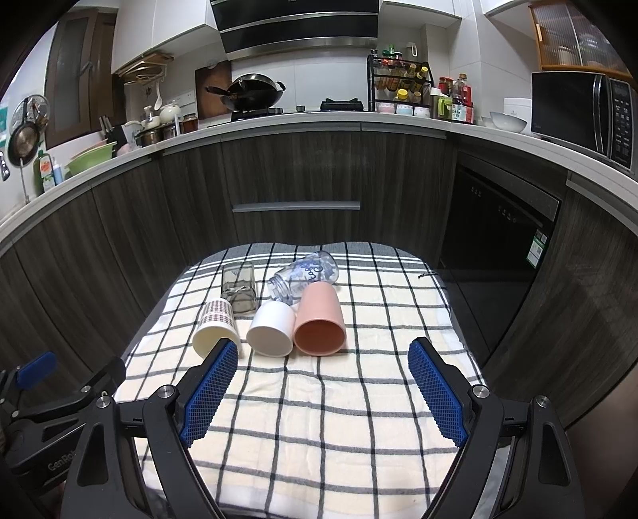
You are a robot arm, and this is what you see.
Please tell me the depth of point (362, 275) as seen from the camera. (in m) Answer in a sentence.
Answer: The range from the camera to point (362, 275) is 0.513 m.
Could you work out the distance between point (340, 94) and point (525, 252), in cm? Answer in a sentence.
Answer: The actual distance between point (340, 94) and point (525, 252) is close to 131.7 cm.
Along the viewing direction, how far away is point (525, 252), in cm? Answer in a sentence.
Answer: Point (525, 252) appears at a camera distance of 46.5 cm.
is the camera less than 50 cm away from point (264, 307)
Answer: yes
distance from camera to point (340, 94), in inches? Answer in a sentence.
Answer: The depth of point (340, 94) is 46.7 in.
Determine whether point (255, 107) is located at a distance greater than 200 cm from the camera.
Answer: no
